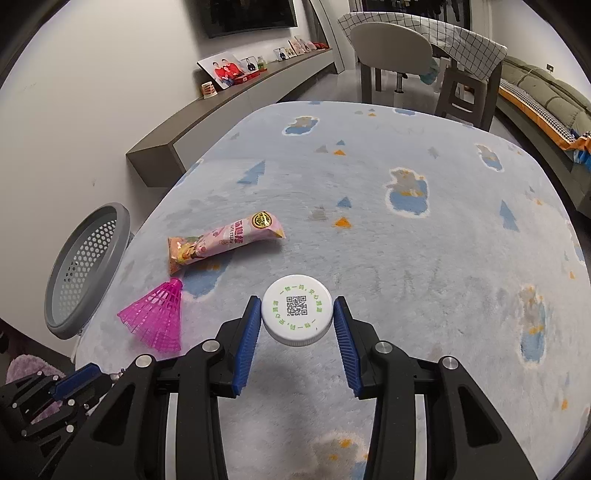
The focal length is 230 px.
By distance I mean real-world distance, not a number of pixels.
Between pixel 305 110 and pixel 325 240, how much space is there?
34.9 cm

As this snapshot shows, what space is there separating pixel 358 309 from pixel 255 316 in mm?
99

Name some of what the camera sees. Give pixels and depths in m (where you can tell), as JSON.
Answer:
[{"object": "white bottle cap", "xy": [297, 312], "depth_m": 0.115}, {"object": "sofa", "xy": [535, 99]}, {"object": "light blue patterned rug", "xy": [406, 229], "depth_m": 0.209}]

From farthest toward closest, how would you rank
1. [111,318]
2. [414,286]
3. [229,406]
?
[111,318]
[414,286]
[229,406]

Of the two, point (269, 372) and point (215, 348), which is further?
point (269, 372)

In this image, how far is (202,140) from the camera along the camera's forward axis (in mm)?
745

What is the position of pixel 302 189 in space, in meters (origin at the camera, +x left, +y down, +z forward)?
(-0.007, -0.073, 0.262)

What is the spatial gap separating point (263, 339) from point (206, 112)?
2.946 ft

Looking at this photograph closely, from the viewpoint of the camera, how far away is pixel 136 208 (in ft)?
2.675

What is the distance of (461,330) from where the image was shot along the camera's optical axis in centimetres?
14.4

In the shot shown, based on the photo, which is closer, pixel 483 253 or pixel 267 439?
pixel 267 439

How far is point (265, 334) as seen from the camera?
0.173 metres

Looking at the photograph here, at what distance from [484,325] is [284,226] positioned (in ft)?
0.718

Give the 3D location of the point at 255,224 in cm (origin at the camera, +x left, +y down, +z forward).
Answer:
(3.8, -2.5, 20.6)

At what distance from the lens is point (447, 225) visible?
0.668 feet

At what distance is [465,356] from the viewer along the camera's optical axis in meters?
0.131

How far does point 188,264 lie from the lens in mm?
209

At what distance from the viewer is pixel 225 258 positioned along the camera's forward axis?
222 millimetres
